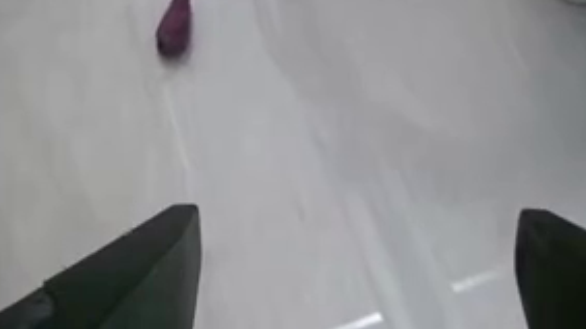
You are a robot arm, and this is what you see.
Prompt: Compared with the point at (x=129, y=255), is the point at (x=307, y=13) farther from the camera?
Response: yes

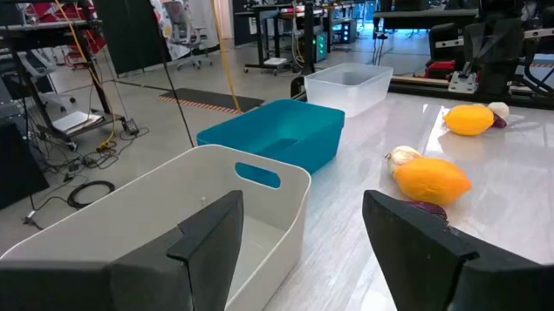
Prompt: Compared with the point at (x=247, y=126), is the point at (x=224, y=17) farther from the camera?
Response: yes

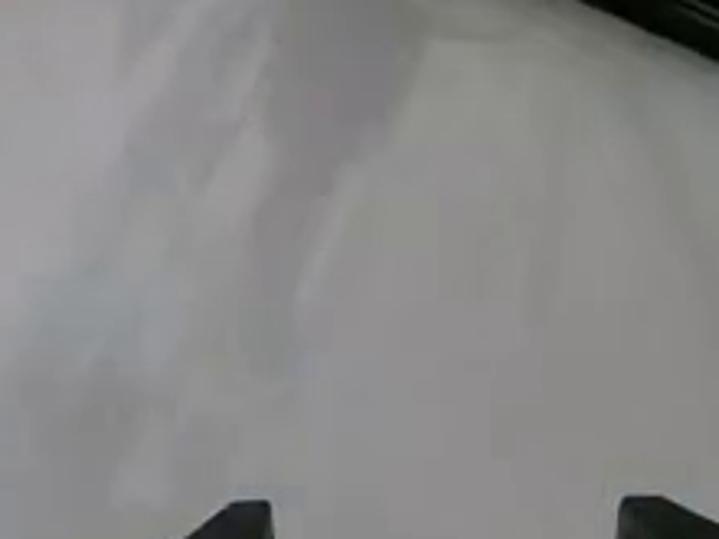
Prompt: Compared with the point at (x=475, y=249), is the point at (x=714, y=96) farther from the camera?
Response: yes

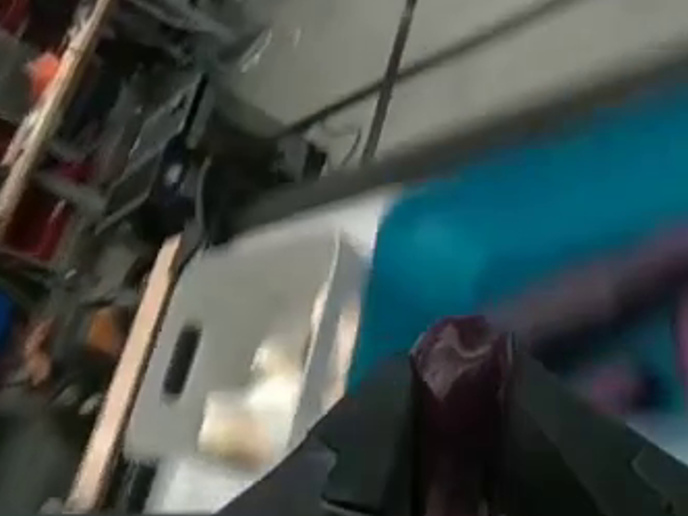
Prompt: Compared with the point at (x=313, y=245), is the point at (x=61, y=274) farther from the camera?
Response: yes

